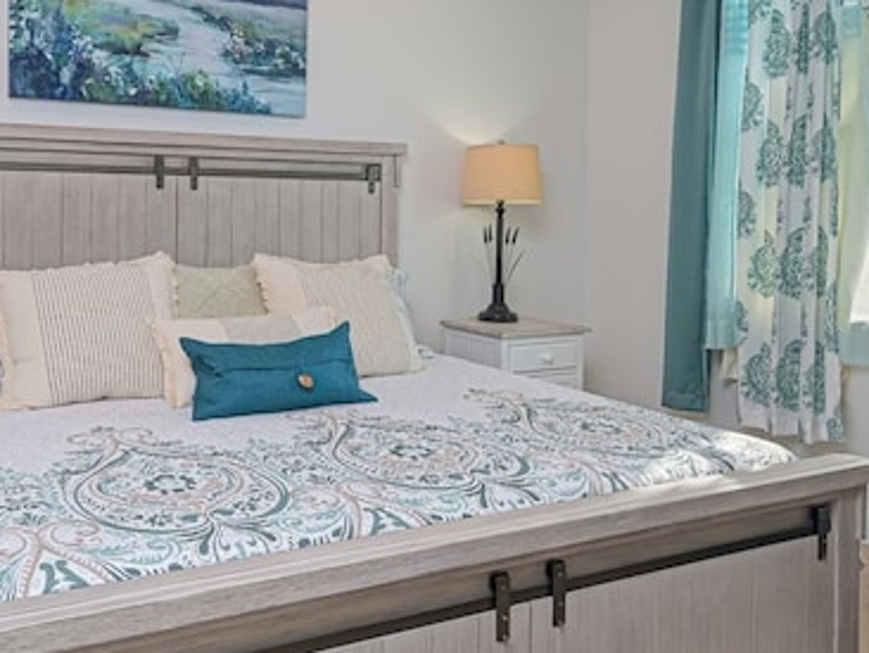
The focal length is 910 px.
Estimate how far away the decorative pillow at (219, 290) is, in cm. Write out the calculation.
Opposite edges: (174, 290), (260, 290)
Real size: about 30.3 cm
Size in the image = 260 - 174 = 86 px
Depth = focal length * real size / size in the image = 910 * 30.3 / 86 = 320.6 cm
